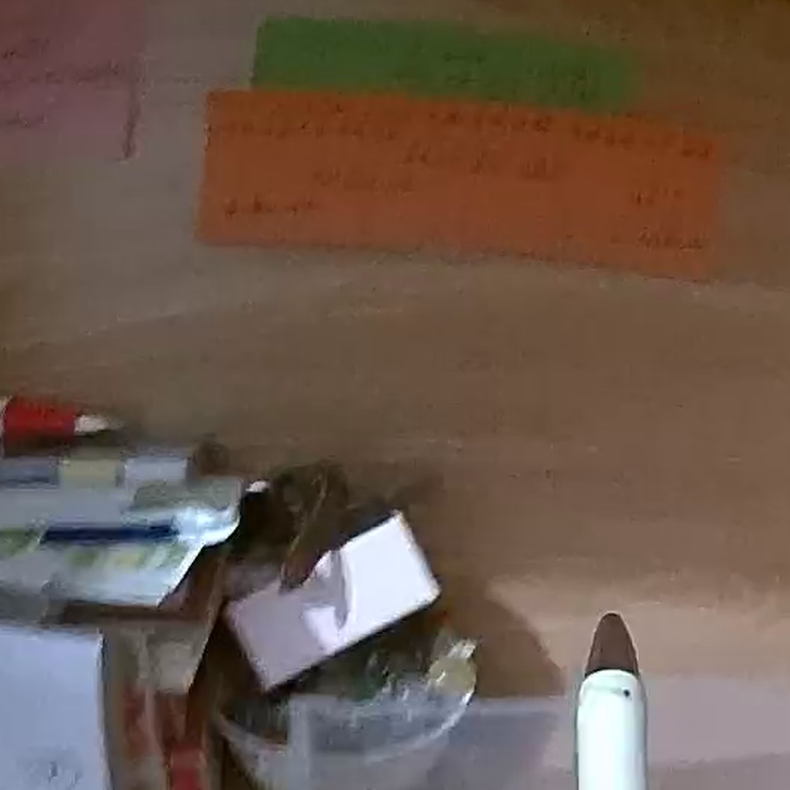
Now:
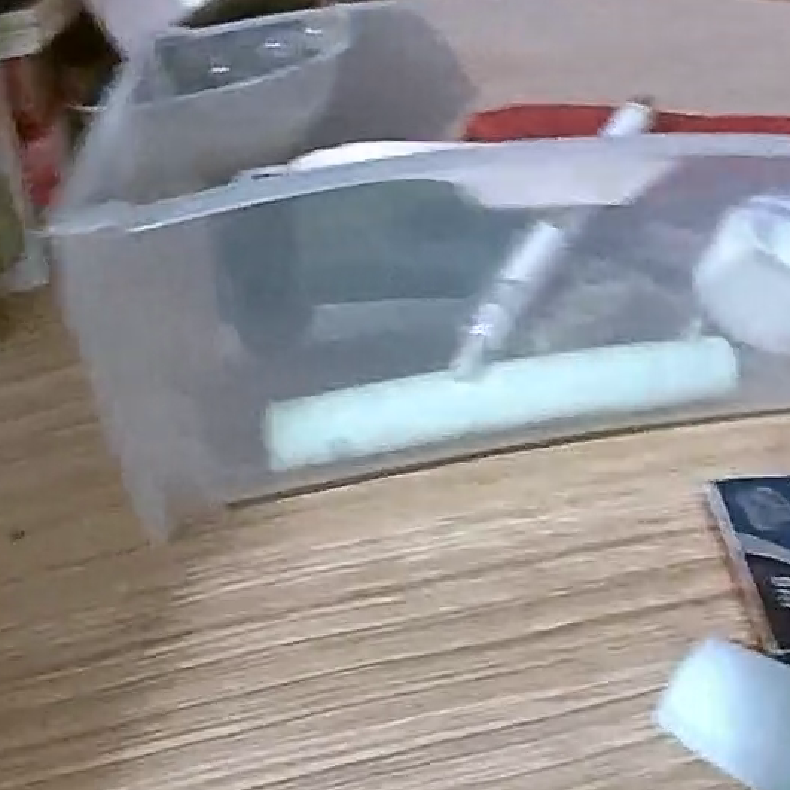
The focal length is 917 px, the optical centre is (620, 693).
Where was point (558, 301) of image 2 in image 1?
out of view
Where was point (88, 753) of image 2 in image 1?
out of view
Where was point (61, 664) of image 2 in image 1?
out of view
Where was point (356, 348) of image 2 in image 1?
out of view
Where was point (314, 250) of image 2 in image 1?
out of view
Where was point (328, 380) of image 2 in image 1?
out of view
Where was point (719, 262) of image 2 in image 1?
out of view
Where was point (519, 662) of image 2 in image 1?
out of view
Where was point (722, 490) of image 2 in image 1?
out of view
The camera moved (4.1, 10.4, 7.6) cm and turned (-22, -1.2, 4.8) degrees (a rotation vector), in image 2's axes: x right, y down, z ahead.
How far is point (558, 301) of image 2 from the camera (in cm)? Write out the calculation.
In image 1: out of view, so can't triangulate
Estimated depth: about 17.3 cm
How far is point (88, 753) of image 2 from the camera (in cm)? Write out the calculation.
In image 1: out of view, so can't triangulate
Estimated depth: about 14.9 cm
